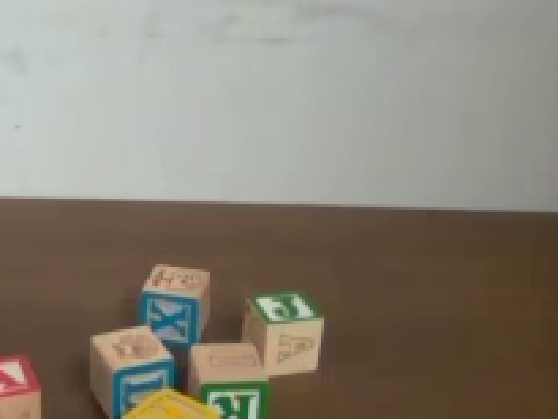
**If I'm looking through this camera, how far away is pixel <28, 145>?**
Approximately 60.1 cm.

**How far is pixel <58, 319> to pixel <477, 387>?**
21.8 cm

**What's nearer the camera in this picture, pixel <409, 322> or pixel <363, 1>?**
Pretty sure it's pixel <409, 322>.

